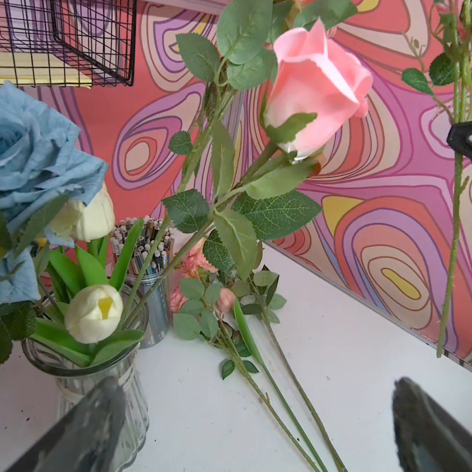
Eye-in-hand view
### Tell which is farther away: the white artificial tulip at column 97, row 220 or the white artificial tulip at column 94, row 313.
The white artificial tulip at column 97, row 220.

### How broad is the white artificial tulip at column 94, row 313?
1.3 inches.

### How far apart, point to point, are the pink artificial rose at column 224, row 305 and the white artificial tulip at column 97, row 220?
14.2 inches.

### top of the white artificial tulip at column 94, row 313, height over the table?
11.9 inches.

